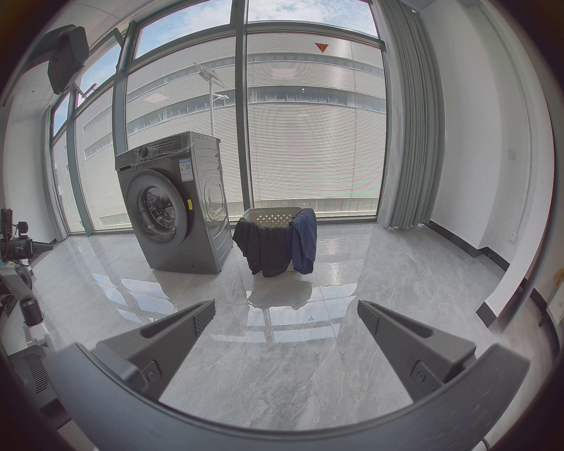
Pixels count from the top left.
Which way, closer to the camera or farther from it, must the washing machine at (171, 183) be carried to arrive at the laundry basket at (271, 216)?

Farther.

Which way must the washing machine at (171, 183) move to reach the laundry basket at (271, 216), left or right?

Right.

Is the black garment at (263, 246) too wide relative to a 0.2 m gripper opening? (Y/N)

Y.

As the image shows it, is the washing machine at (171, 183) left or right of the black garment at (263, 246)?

Left.

